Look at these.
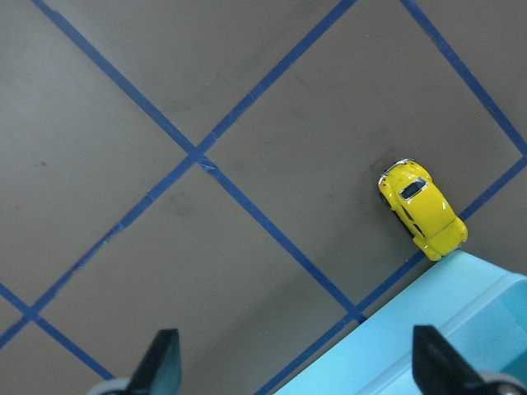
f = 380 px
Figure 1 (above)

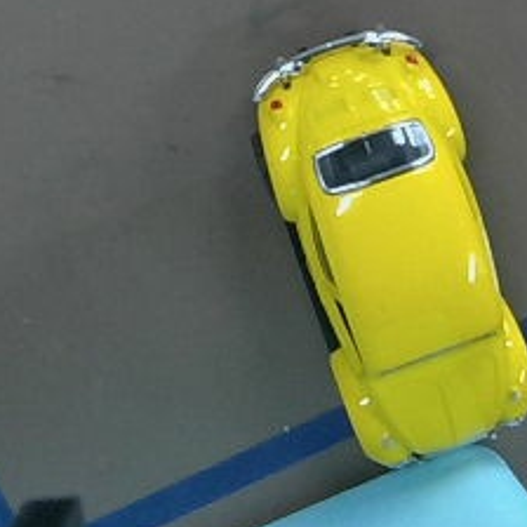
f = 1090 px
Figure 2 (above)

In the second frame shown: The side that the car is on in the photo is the right.
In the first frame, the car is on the right.
